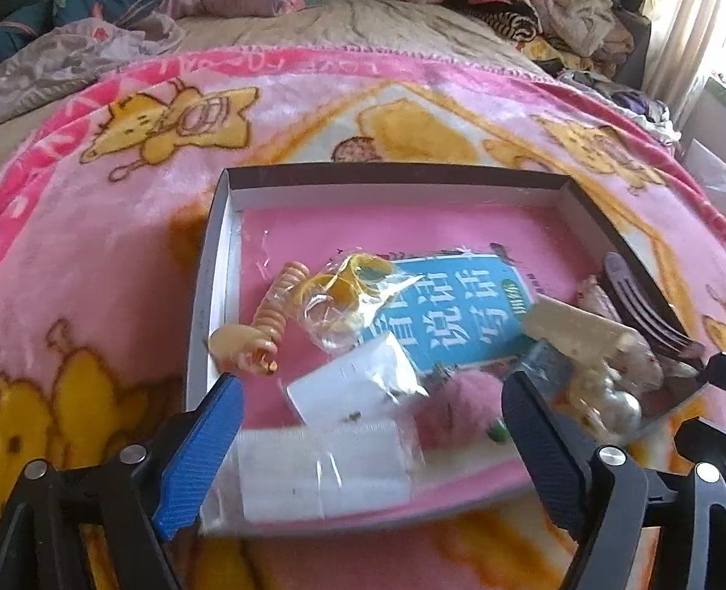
**How far off is pixel (442, 247) from whoever took this picture?**
266mm

**Which of pixel (279, 558) and pixel (491, 320) is at the front, depth-wise?**
Pixel (279, 558)

**Give me the direct distance from pixel (173, 410) to pixel (442, 247).**
204mm

**Distance of pixel (173, 410) from the lens?**
173mm

**Estimate how far from the lens pixel (319, 386) is.**
172mm

